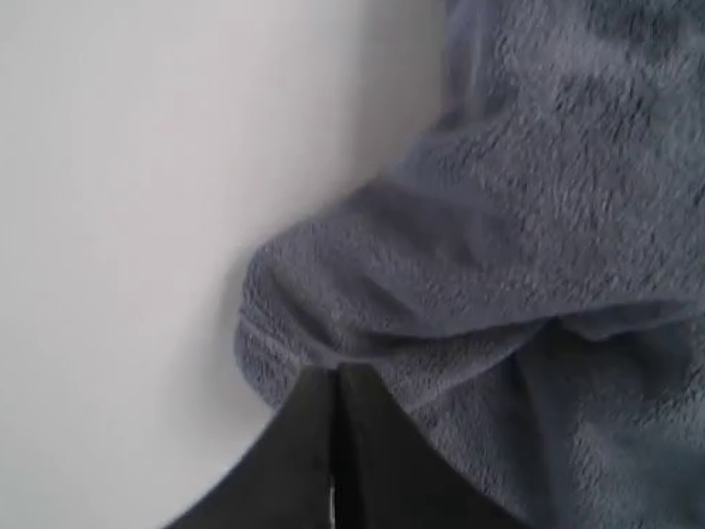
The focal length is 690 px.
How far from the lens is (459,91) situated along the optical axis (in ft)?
0.836

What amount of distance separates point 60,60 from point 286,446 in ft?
0.963

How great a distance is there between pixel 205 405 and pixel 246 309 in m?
0.066

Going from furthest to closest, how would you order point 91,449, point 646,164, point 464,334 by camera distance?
point 91,449, point 464,334, point 646,164

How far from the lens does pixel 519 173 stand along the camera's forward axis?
0.219 meters

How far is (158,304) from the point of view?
0.327m

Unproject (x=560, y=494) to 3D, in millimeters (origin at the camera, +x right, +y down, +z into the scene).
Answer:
(87, 96, 298)

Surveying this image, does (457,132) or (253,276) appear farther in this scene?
(253,276)

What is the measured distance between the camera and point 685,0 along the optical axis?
210mm

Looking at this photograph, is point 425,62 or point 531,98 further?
point 425,62

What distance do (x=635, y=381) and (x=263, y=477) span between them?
0.707 ft

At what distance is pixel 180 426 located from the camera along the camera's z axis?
0.330m

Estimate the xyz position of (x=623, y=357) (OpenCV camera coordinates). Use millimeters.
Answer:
(103, 35, 269)

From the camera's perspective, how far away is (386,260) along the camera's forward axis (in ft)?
0.854

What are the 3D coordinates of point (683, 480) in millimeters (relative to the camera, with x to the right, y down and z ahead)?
(128, 83, 277)

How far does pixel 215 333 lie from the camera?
32.5cm

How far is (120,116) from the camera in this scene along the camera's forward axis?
32.4 centimetres

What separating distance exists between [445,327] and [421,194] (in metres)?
0.050

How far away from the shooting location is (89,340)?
33.2 cm

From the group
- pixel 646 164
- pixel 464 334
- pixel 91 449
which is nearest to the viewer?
pixel 646 164

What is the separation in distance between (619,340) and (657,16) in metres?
0.120

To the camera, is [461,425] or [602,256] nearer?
[602,256]

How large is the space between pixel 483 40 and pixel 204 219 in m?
0.154
